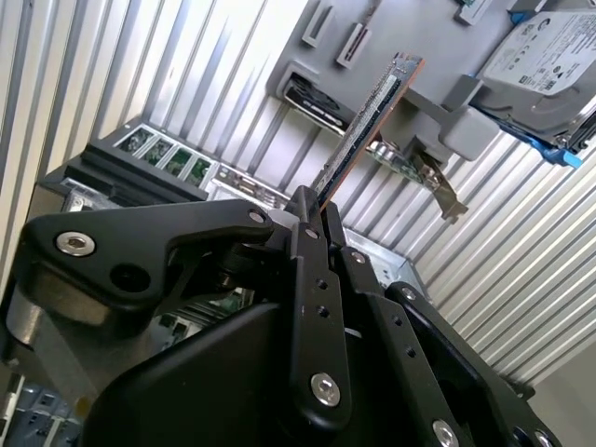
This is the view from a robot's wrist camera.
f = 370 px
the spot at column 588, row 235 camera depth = 46cm
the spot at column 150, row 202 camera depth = 26cm
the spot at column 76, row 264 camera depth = 6cm
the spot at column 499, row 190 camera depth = 42cm
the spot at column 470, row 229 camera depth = 44cm
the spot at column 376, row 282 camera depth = 11cm
